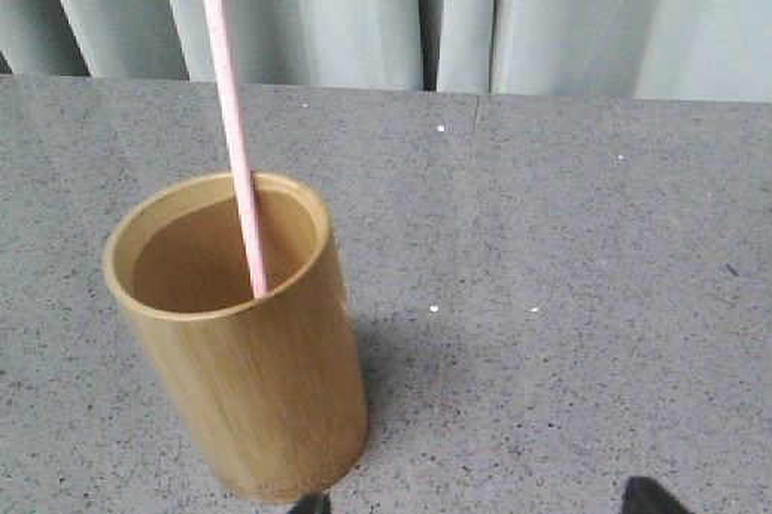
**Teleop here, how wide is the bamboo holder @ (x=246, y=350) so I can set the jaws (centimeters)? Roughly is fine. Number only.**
7

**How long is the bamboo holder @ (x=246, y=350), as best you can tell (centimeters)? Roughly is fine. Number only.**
14

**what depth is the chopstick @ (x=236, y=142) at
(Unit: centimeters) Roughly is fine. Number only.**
28

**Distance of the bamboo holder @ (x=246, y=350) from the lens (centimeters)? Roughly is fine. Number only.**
25

